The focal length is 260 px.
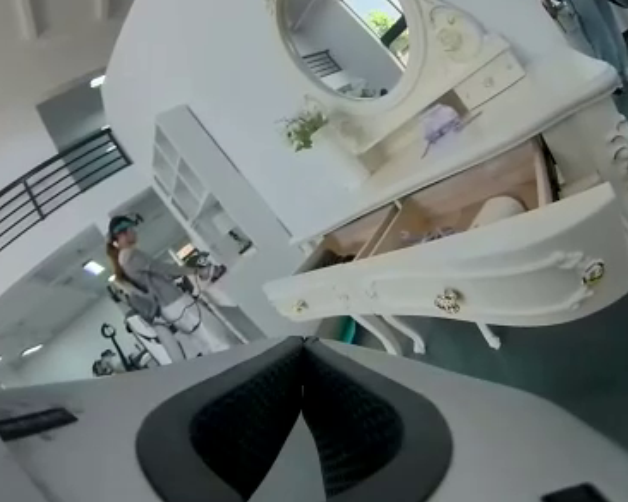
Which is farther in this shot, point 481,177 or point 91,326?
point 91,326

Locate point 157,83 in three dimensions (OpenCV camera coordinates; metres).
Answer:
(-1.264, -1.299, 1.583)

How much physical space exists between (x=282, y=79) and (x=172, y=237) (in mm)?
3558

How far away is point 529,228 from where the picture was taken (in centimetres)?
21.1

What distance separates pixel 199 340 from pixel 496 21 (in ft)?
7.087

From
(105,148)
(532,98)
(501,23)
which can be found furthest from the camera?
(105,148)

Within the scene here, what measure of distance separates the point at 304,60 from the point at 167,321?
1724 mm

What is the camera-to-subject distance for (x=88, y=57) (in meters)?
3.071

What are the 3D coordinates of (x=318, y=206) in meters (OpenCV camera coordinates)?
(0.025, -0.249, 1.432)

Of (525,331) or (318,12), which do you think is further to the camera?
(525,331)

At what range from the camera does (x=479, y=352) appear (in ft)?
2.948

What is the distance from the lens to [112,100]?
8.011 ft

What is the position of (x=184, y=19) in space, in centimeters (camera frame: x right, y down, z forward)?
(-74.3, -128.4, 100.6)

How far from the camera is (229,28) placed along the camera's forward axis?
90.9 centimetres

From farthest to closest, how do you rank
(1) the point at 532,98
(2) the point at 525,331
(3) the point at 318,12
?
(2) the point at 525,331 > (3) the point at 318,12 > (1) the point at 532,98

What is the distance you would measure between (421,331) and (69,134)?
5658 mm

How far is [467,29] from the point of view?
1.581 feet

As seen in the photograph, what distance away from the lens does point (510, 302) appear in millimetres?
248

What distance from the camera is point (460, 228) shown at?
493 mm

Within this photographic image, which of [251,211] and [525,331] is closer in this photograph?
[525,331]

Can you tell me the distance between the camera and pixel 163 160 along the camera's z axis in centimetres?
174.4

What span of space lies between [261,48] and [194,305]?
1586 mm

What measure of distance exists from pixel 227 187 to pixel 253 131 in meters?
0.460
